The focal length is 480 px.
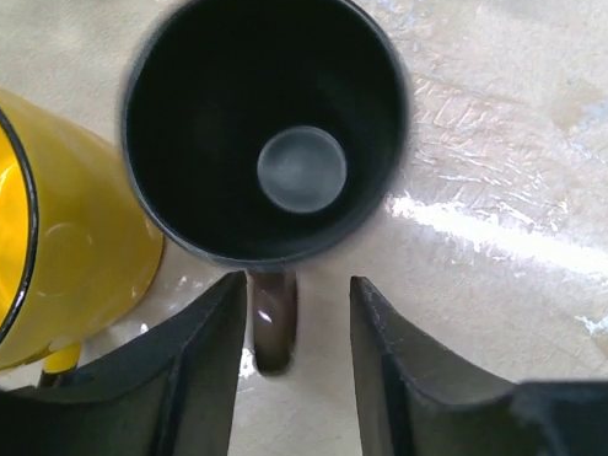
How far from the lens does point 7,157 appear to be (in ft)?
0.641

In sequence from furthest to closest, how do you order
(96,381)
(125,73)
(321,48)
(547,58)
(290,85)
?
(125,73), (547,58), (290,85), (321,48), (96,381)

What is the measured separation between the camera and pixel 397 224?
0.609 ft

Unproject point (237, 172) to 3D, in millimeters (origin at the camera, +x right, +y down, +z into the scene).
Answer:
(-23, -19, 165)

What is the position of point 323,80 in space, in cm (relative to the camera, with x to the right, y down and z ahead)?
(0.6, -4.5, 14.4)

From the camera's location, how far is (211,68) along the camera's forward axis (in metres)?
0.131

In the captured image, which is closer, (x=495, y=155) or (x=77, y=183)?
(x=77, y=183)

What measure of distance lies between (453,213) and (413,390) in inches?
4.93

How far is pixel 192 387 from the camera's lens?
85mm

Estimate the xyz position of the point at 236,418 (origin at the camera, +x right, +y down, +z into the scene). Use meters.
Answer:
(-0.026, 0.074, 0.190)

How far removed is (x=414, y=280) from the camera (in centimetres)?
18.4

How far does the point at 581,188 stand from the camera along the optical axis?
0.178m

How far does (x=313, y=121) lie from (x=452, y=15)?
0.240ft

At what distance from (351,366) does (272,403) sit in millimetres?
34

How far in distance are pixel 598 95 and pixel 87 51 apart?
209mm

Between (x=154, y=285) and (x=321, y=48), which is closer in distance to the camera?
(x=321, y=48)

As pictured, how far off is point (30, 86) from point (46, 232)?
0.404ft

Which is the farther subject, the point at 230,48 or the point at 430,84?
the point at 430,84

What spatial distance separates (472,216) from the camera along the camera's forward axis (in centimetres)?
18.2

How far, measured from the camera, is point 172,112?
0.411ft

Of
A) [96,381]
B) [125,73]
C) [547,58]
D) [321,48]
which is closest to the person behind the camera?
[96,381]

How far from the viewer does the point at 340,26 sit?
112 millimetres

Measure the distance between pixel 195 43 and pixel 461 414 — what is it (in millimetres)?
108
